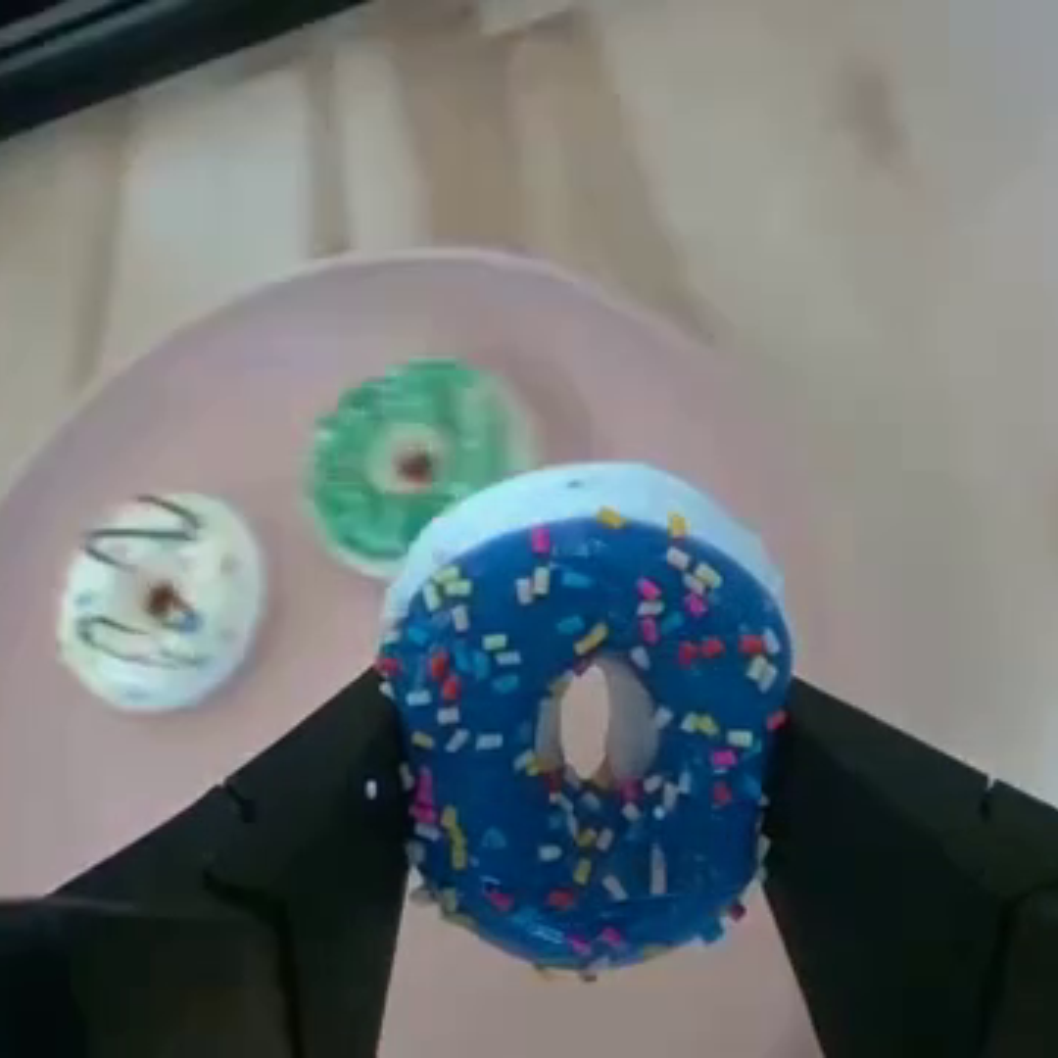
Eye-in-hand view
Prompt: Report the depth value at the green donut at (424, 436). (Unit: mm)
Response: 196 mm or so.

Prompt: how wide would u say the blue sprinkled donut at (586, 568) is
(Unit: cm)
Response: Approximately 3.6 cm.

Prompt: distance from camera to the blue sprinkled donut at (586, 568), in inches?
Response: 3.4 in.

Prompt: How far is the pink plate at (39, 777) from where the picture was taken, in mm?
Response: Roughly 201 mm.

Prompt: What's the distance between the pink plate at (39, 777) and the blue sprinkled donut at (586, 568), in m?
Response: roughly 0.162 m

